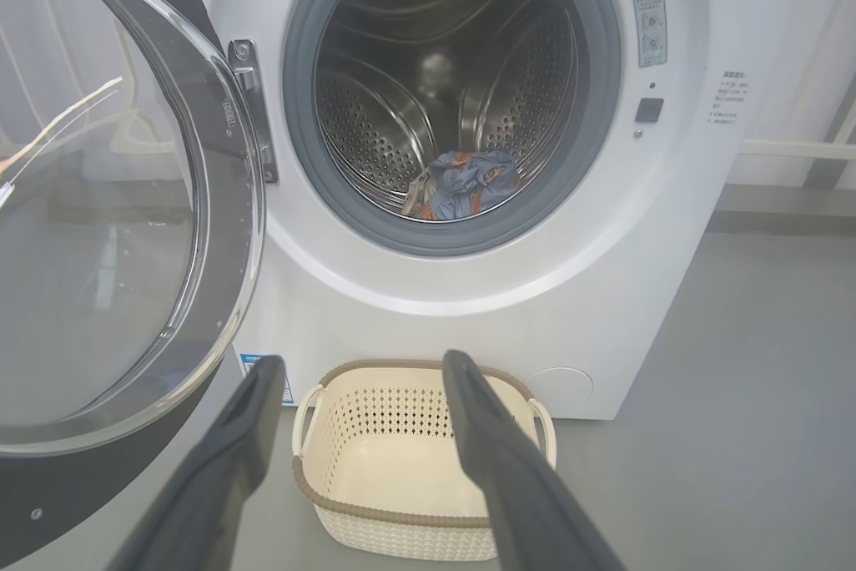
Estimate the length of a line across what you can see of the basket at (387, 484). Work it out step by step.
Physical size ≈ 23.6 cm
Opposite edges: (349, 363), (411, 557)
Apparent size = √((411 - 349)² + (557 - 363)²) = 204 px
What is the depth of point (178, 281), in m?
0.335
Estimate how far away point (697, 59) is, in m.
0.342
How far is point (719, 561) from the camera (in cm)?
45.0
